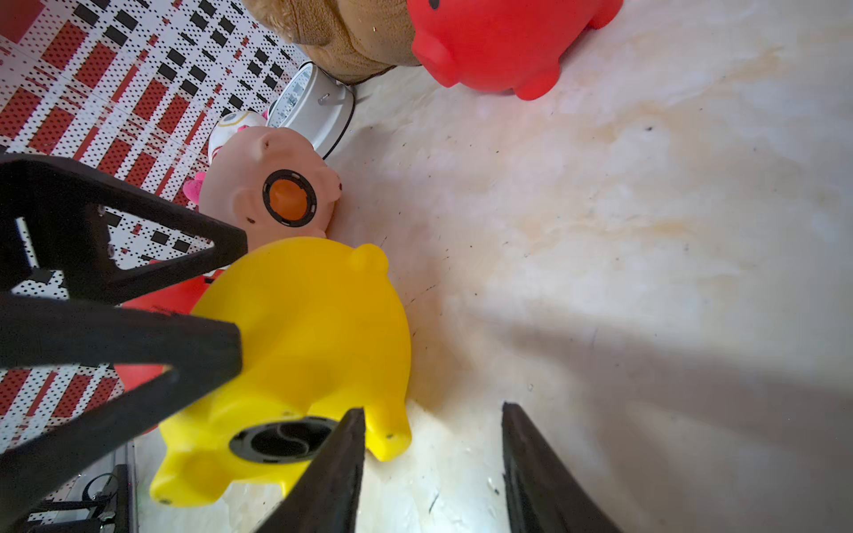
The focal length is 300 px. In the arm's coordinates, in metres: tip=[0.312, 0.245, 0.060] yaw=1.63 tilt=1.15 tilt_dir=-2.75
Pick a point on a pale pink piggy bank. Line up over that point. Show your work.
Pale pink piggy bank: at (271, 189)
Where the gripper would land: (499, 443)
Gap right in the image ≈ -0.139 m
Gap up in the image ≈ 0.162 m
Image right, in the arm's axes = (cos(yaw), sin(yaw)) = (cos(1.63), sin(1.63)) = (-0.059, 0.998)
Image up, in the arm's axes = (-sin(yaw), cos(yaw)) = (-0.998, -0.059)
Move = gap right · image right + gap up · image up = -0.139 · (-0.059, 0.998) + 0.162 · (-0.998, -0.059) = (-0.153, -0.148) m
Goal = tip + move = (0.312, 0.245) + (-0.153, -0.148) = (0.159, 0.097) m
Length of the move = √((-0.153)² + (-0.148)²) = 0.213 m
Lined up to begin with (within 0.02 m)? 0.213 ≥ 0.02, so no
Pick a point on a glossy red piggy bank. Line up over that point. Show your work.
Glossy red piggy bank: at (493, 45)
Where the gripper would land: (499, 443)
Gap right in the image ≈ 0.046 m, ignoring height (the point only appears left of the landing spot because of the viewpoint)
Gap up in the image ≈ 0.162 m
Image right, in the arm's axes = (cos(yaw), sin(yaw)) = (cos(1.63), sin(1.63)) = (-0.059, 0.998)
Image up, in the arm's axes = (-sin(yaw), cos(yaw)) = (-0.998, -0.059)
Move = gap right · image right + gap up · image up = 0.046 · (-0.059, 0.998) + 0.162 · (-0.998, -0.059) = (-0.164, 0.036) m
Goal = tip + move = (0.312, 0.245) + (-0.164, 0.036) = (0.148, 0.281) m
Length of the move = √((-0.164)² + 0.036²) = 0.168 m
Lined up to begin with (within 0.02 m)? 0.168 ≥ 0.02, so no
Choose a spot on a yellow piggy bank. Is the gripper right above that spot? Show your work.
Yellow piggy bank: at (306, 295)
Where the gripper would land: (499, 443)
Gap right in the image ≈ -0.036 m
Gap up in the image ≈ 0.043 m
Image right, in the arm's axes = (cos(yaw), sin(yaw)) = (cos(1.63), sin(1.63)) = (-0.059, 0.998)
Image up, in the arm's axes = (-sin(yaw), cos(yaw)) = (-0.998, -0.059)
Move = gap right · image right + gap up · image up = -0.036 · (-0.059, 0.998) + 0.043 · (-0.998, -0.059) = (-0.041, -0.038) m
Goal = tip + move = (0.312, 0.245) + (-0.041, -0.038) = (0.271, 0.207) m
Length of the move = √((-0.041)² + (-0.038)²) = 0.056 m
Lined up (within 0.02 m)? 0.056 ≥ 0.02, so no
